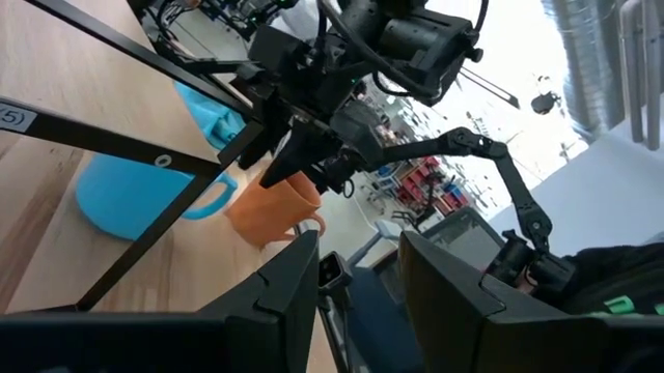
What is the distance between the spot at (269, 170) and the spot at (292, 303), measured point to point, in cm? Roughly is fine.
It's about 32 cm.

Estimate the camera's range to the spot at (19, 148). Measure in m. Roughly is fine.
Roughly 0.27 m from the viewpoint.

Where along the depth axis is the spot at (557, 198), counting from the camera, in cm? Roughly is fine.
It's about 331 cm away.

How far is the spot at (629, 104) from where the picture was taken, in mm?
Depth: 2895 mm.

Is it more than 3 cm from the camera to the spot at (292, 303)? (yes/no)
yes

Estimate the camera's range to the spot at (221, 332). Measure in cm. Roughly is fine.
About 3 cm.

